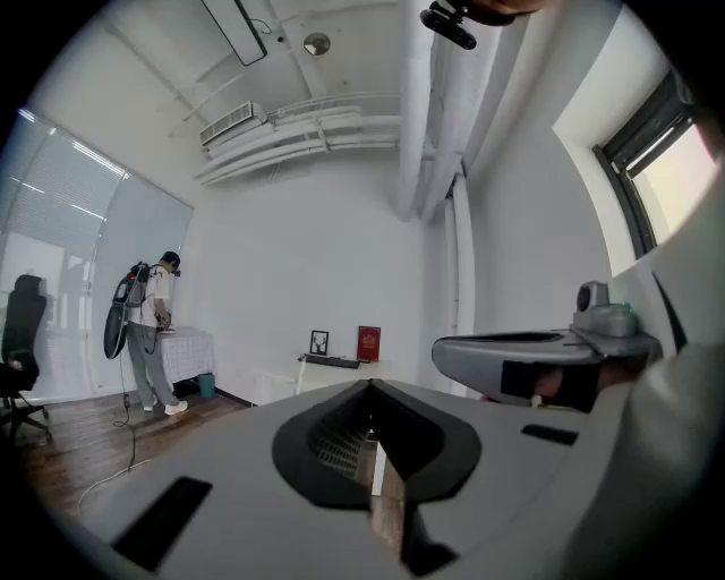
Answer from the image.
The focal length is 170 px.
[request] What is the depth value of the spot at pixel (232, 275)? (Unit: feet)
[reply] ~5.4 feet
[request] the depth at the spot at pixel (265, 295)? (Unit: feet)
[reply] ~5.1 feet
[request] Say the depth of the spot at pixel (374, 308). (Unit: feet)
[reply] ~4.5 feet
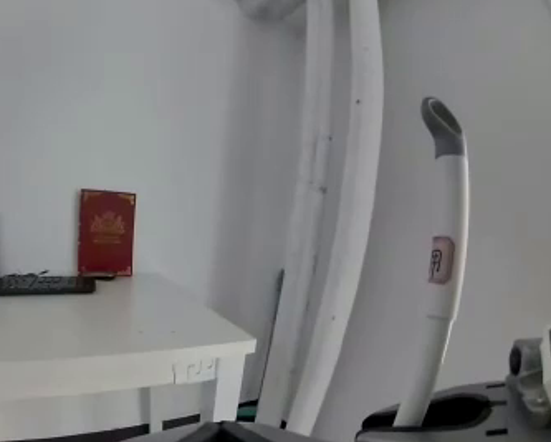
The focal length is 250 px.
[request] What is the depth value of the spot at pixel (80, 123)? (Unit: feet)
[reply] ~2.1 feet
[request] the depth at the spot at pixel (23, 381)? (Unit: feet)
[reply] ~0.5 feet
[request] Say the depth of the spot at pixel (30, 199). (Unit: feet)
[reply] ~1.8 feet
